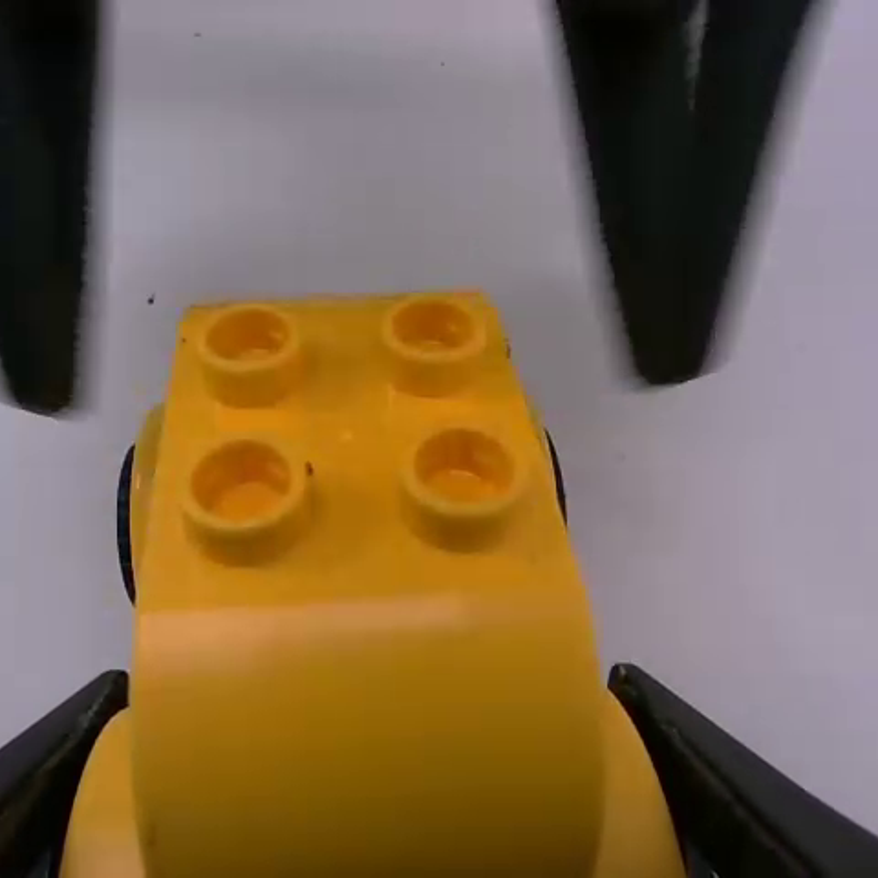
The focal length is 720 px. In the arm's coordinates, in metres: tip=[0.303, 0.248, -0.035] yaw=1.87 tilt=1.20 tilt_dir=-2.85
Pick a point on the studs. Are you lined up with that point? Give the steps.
Studs: at (247, 483)
Going straight down, the gripper lands at: (373, 710)
Gap right in the image ≈ -0.011 m
Gap up in the image ≈ -0.001 m
Image right, in the arm's axes = (cos(yaw), sin(yaw)) = (cos(1.87), sin(1.87)) = (-0.295, 0.956)
Image up, in the arm's axes = (-sin(yaw), cos(yaw)) = (-0.956, -0.295)
Move = gap right × image right + gap up × image up = -0.011 × (-0.295, 0.956) + (-0.001) × (-0.956, -0.295) = (0.004, -0.010) m
Goal = tip + move = (0.303, 0.248) + (0.004, -0.010) = (0.307, 0.238) m
Distance to move = √(0.004² + (-0.010)²) = 0.011 m
Lined up (within 0.02 m)? 0.011 < 0.02, so yes
